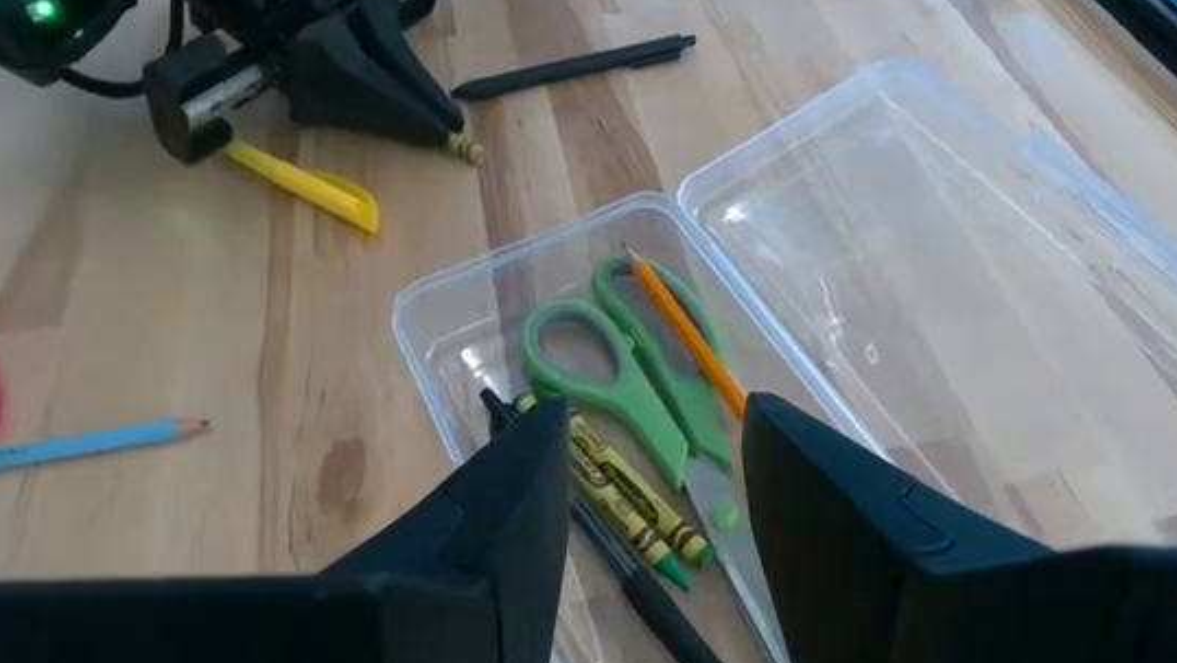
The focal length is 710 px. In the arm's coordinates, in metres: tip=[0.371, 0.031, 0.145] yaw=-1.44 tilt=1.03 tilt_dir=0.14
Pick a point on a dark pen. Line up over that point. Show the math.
Dark pen: pixel (653, 605)
Going straight down, the gripper lands at: (629, 656)
Offset right in the image ~ 0.008 m
Offset up in the image ~ 0.014 m
Image right, in the arm's axes = (cos(yaw), sin(yaw)) = (cos(-1.44), sin(-1.44)) = (0.130, -0.991)
Image up, in the arm's axes = (-sin(yaw), cos(yaw)) = (0.991, 0.130)
Move = offset right * image right + offset up * image up = 0.008 * (0.130, -0.991) + 0.014 * (0.991, 0.130) = (0.015, -0.006) m
Goal = tip + move = (0.371, 0.031) + (0.015, -0.006) = (0.386, 0.025) m
Length of the move = sqrt(0.015**2 + (-0.006)**2) = 0.016 m
Lined up to begin with (within 0.02 m)? 0.016 < 0.02, so yes
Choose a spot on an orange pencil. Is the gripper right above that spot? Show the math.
Orange pencil: pixel (644, 270)
Going straight down, the gripper lands at: (629, 656)
Offset right in the image ~ 0.012 m
Offset up in the image ~ 0.151 m
Image right, in the arm's axes = (cos(yaw), sin(yaw)) = (cos(-1.44), sin(-1.44)) = (0.130, -0.991)
Image up, in the arm's axes = (-sin(yaw), cos(yaw)) = (0.991, 0.130)
Move = offset right * image right + offset up * image up = 0.012 * (0.130, -0.991) + 0.151 * (0.991, 0.130) = (0.151, 0.008) m
Goal = tip + move = (0.371, 0.031) + (0.151, 0.008) = (0.522, 0.039) m
Length of the move = sqrt(0.151**2 + 0.008**2) = 0.151 m
Lined up (within 0.02 m)? 0.151 >= 0.02, so no
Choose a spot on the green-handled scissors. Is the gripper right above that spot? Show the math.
Green-handled scissors: pixel (657, 394)
Going straight down, the gripper lands at: (629, 656)
Offset right in the image ~ 0.014 m
Offset up in the image ~ 0.094 m
Image right, in the arm's axes = (cos(yaw), sin(yaw)) = (cos(-1.44), sin(-1.44)) = (0.130, -0.991)
Image up, in the arm's axes = (-sin(yaw), cos(yaw)) = (0.991, 0.130)
Move = offset right * image right + offset up * image up = 0.014 * (0.130, -0.991) + 0.094 * (0.991, 0.130) = (0.095, -0.002) m
Goal = tip + move = (0.371, 0.031) + (0.095, -0.002) = (0.466, 0.029) m
Length of the move = sqrt(0.095**2 + (-0.002)**2) = 0.095 m
Lined up (within 0.02 m)? 0.095 >= 0.02, so no
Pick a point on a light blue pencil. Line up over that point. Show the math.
Light blue pencil: pixel (162, 432)
Going straight down, the gripper lands at: (629, 656)
Offset right in the image ~ -0.176 m
Offset up in the image ~ 0.077 m
Image right, in the arm's axes = (cos(yaw), sin(yaw)) = (cos(-1.44), sin(-1.44)) = (0.130, -0.991)
Image up, in the arm's axes = (-sin(yaw), cos(yaw)) = (0.991, 0.130)
Move = offset right * image right + offset up * image up = -0.176 * (0.130, -0.991) + 0.077 * (0.991, 0.130) = (0.053, 0.184) m
Goal = tip + move = (0.371, 0.031) + (0.053, 0.184) = (0.424, 0.215) m
Length of the move = sqrt(0.053**2 + 0.184**2) = 0.191 m
Lined up to begin with (within 0.02 m)? 0.191 >= 0.02, so no
